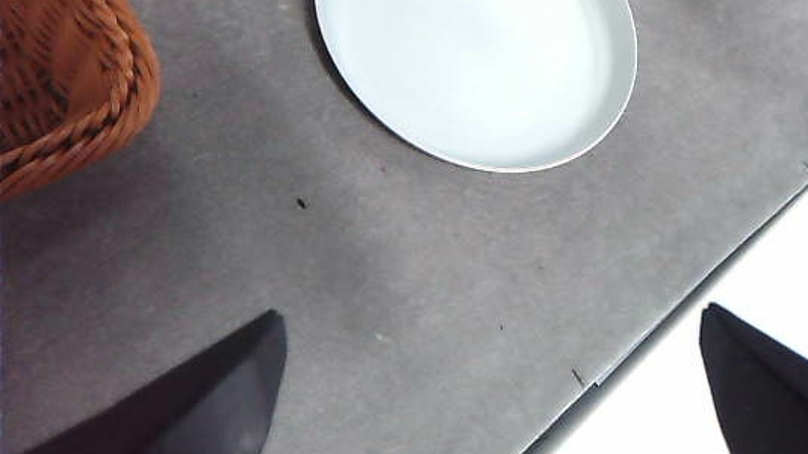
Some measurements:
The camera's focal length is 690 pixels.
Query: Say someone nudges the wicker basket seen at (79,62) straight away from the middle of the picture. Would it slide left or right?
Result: left
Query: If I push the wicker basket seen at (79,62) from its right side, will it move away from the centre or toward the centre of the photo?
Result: away from the centre
